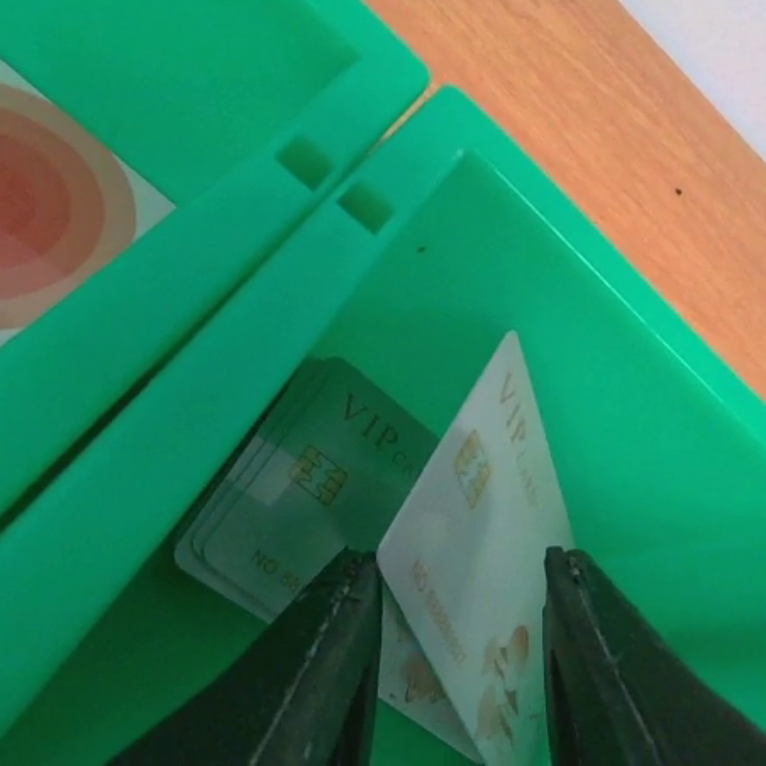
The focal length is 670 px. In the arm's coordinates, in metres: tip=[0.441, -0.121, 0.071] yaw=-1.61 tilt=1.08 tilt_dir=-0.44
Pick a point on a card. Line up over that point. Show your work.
Card: pixel (473, 529)
Where the gripper would land: (441, 594)
Offset right in the image ≈ 0.009 m
Offset up in the image ≈ 0.012 m
Image right, in the arm's axes = (cos(yaw), sin(yaw)) = (cos(-1.61), sin(-1.61)) = (-0.039, -0.999)
Image up, in the arm's axes = (-sin(yaw), cos(yaw)) = (0.999, -0.039)
Move = offset right × image right + offset up × image up = 0.009 × (-0.039, -0.999) + 0.012 × (0.999, -0.039) = (0.012, -0.009) m
New position = tip + move = (0.441, -0.121) + (0.012, -0.009) = (0.453, -0.130) m
Distance to move = √(0.012² + (-0.009)²) = 0.015 m
Lined up before the move (within 0.02 m)? 0.015 < 0.02, so yes
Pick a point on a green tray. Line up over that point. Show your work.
Green tray: pixel (448, 244)
Where the gripper would land: (441, 594)
Offset right in the image ≈ -0.005 m
Offset up in the image ≈ 0.059 m
Image right, in the arm's axes = (cos(yaw), sin(yaw)) = (cos(-1.61), sin(-1.61)) = (-0.039, -0.999)
Image up, in the arm's axes = (-sin(yaw), cos(yaw)) = (0.999, -0.039)
Move = offset right × image right + offset up × image up = -0.005 × (-0.039, -0.999) + 0.059 × (0.999, -0.039) = (0.059, 0.003) m
New position = tip + move = (0.441, -0.121) + (0.059, 0.003) = (0.500, -0.118) m
Distance to move = √(0.059² + 0.003²) = 0.059 m
Lined up before the move (within 0.02 m)? 0.059 ≥ 0.02, so no
